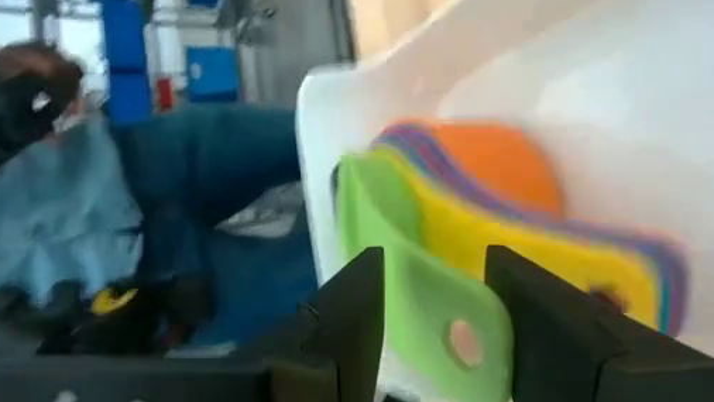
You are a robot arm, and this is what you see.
the point at x=559, y=241 camera distance	10.6 cm
the point at x=624, y=291 → the point at x=646, y=305 length	0.5 cm
further back: the point at x=268, y=78 or the point at x=648, y=110	the point at x=268, y=78
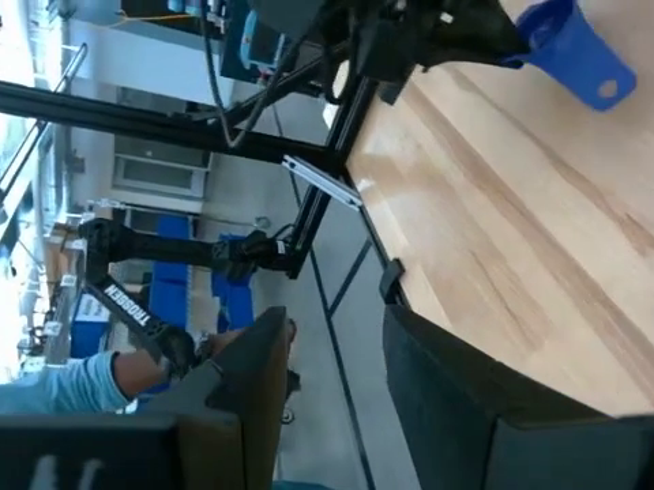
the point at x=82, y=147 camera distance	412.0 cm
the point at x=301, y=413 → the point at x=417, y=191 length	249.2 cm
further back: the point at x=134, y=70 or the point at x=255, y=57	the point at x=134, y=70
